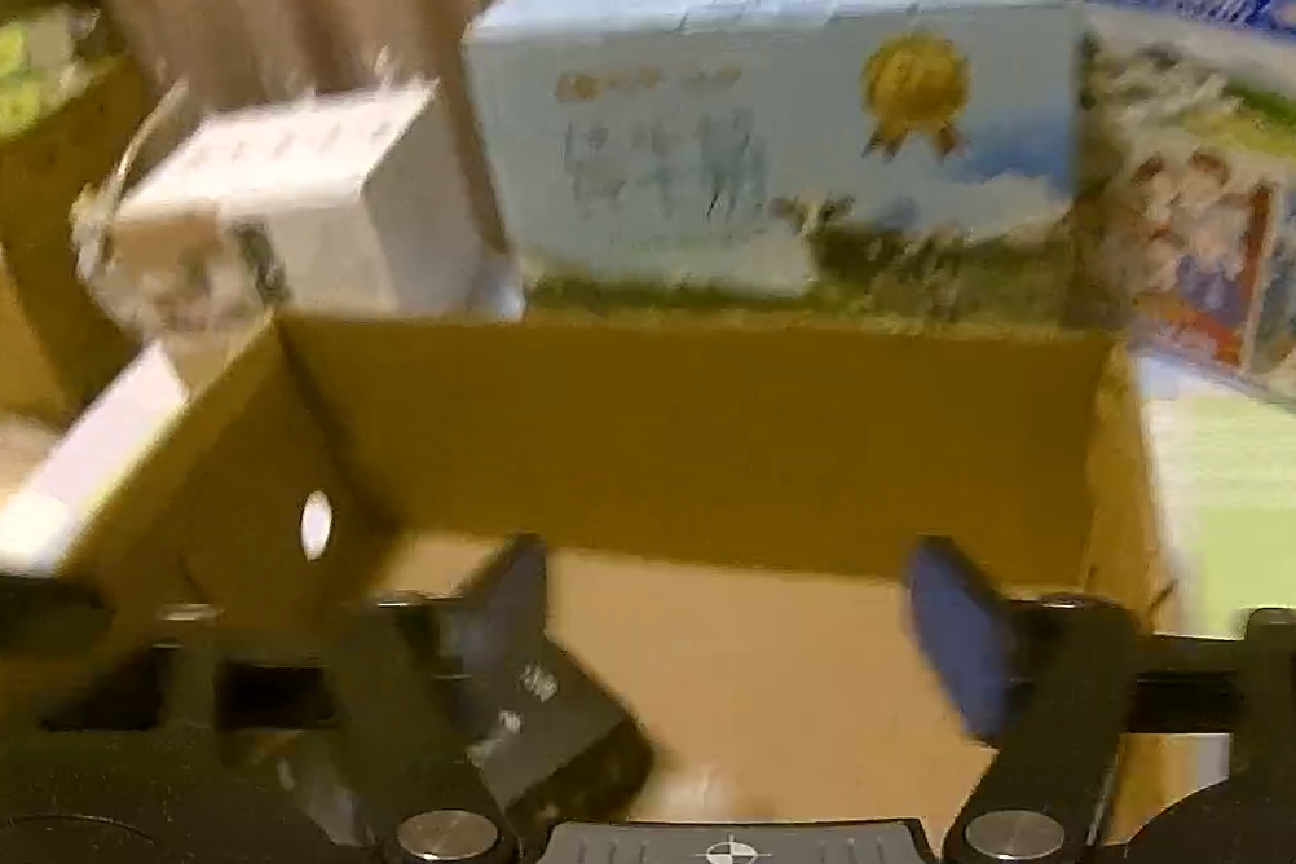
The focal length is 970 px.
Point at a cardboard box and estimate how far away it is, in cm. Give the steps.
Position in the image: (843, 127)
Opposite edges: (479, 112), (1075, 131)
Apparent size = √((1075 - 479)² + (131 - 112)²) = 596 px
Actual size ≈ 27.1 cm
Distance = focal length · actual size / apparent size = 970 · 27.1 / 596 = 44.1 cm
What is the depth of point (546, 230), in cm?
46.6
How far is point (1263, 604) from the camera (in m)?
0.35
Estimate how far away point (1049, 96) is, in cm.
39.4
